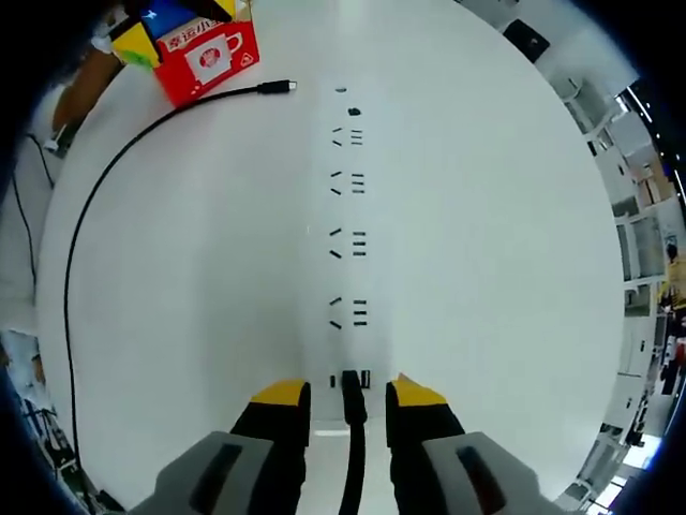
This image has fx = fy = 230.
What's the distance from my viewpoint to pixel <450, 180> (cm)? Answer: 15.0 cm.
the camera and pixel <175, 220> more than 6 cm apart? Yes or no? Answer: Yes.
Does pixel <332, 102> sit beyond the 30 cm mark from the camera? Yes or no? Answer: No.
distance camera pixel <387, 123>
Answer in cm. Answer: 15.2 cm.
